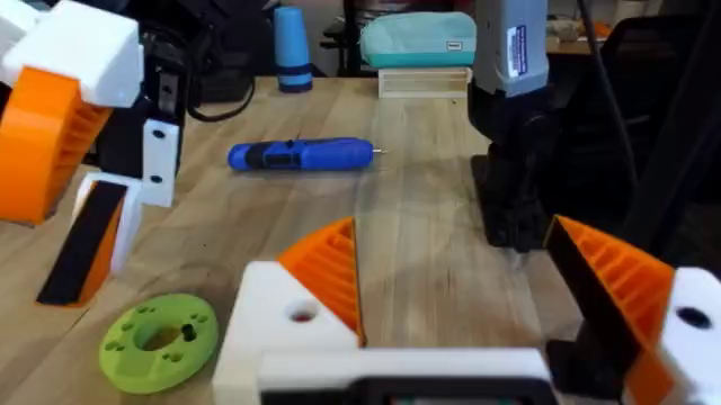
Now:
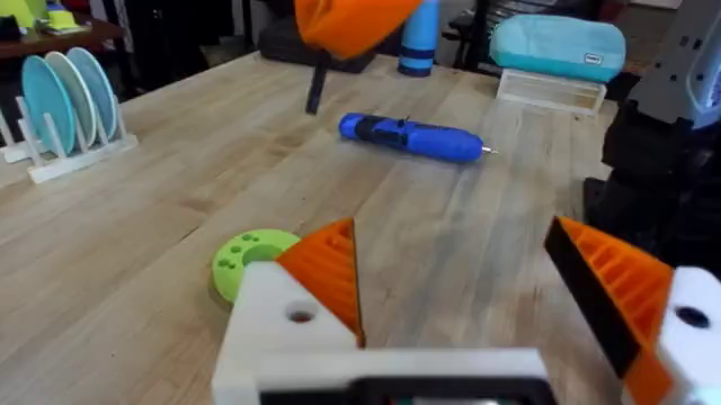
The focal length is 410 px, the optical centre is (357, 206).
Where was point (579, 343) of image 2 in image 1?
[496, 315]
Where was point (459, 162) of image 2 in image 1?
[355, 169]
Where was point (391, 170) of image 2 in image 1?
[291, 192]
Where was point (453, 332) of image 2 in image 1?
[381, 340]
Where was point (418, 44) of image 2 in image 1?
[291, 61]
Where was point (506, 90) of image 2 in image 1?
[386, 89]
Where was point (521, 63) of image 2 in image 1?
[392, 61]
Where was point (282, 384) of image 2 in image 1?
on the gripper
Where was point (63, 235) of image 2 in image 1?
out of view
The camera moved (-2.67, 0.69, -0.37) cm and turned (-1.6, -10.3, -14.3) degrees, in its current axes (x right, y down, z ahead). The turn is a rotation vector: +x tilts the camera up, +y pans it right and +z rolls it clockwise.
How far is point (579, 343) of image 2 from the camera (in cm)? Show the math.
In image 1: (496, 315)
Lens distortion: small
Without the rotation = (496, 315) rotated by (1.6, 10.3, 14.3) degrees = (549, 353)
Disparity in x = 549 − 579 = -30 px
Pixels from centre = 549 − 357 = 192 px
Depth = (focal length × move right − pixels from centre × move ahead) ÷ disparity = (410 × (-2.67) − 192 × (-0.37)) ÷ (-30) = (-1094.7 − (-71.04)) ÷ (-30) = -1023.66 ÷ (-30) = 34.1 cm
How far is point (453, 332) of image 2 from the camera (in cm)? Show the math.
In image 1: (381, 340)
Lens distortion: small
Without the rotation = (381, 340) rotated by (1.6, 10.3, 14.3) degrees = (422, 341)
Disparity in x = 422 − 453 = -31 px
Pixels from centre = 422 − 357 = 65 px
Depth = (focal length × move right − pixels from centre × move ahead) ÷ disparity = (410 × (-2.67) − 65 × (-0.37)) ÷ (-31) = (-1094.7 − (-24.05)) ÷ (-31) = -1070.65 ÷ (-31) = 34.5 cm
